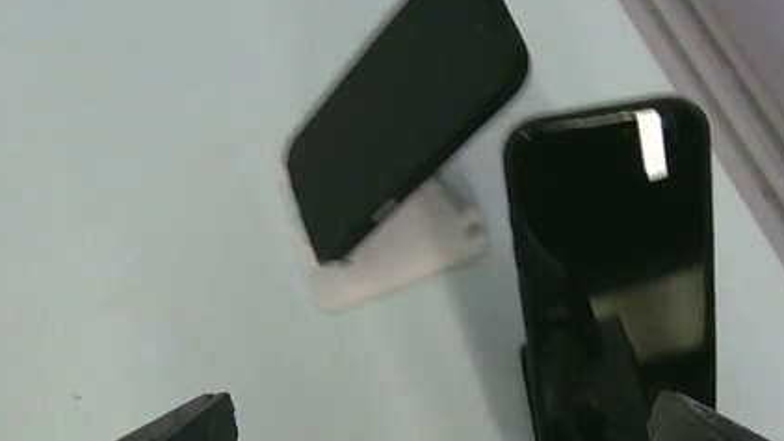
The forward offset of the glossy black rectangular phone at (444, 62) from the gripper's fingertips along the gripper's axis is 19.5 cm.
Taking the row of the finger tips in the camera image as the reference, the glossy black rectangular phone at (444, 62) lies above it.
